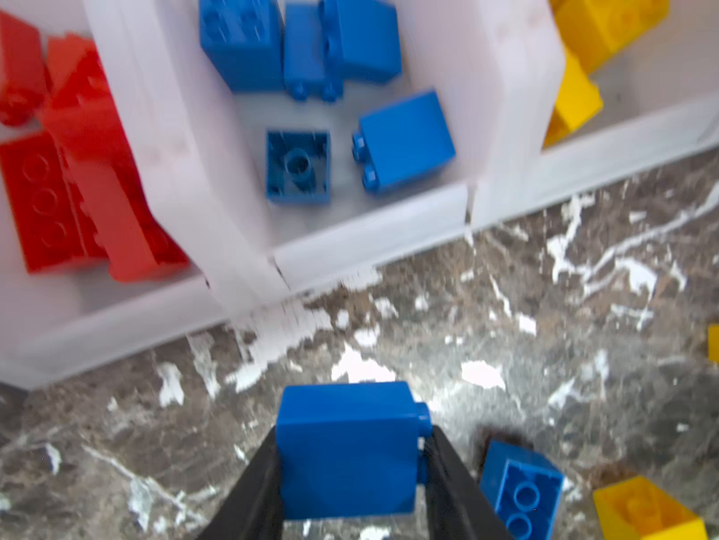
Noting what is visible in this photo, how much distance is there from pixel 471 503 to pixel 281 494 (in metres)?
0.05

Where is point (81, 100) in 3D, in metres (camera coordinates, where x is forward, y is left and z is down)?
(0.119, 0.111, -0.063)

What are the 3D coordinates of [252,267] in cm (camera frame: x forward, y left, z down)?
(12.5, 4.4, -0.1)

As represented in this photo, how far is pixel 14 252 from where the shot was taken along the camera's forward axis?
0.15 m

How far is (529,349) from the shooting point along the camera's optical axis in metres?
0.18

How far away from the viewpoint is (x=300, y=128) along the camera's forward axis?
172 mm

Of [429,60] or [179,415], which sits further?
[179,415]

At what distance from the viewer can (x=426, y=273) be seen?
0.586ft

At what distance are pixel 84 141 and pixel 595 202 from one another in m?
0.26

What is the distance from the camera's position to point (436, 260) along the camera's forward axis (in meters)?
0.18

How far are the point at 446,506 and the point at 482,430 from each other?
12.7 cm

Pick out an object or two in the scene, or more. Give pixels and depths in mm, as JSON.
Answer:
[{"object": "white containers", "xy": [368, 234], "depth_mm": 134}, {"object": "blue lego", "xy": [344, 471], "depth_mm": 84}]

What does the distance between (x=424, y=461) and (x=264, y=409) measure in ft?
0.39

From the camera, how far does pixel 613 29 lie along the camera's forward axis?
136 mm

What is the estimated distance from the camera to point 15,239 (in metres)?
0.15

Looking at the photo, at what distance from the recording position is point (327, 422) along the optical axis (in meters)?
0.08

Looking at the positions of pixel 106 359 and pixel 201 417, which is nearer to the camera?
pixel 106 359
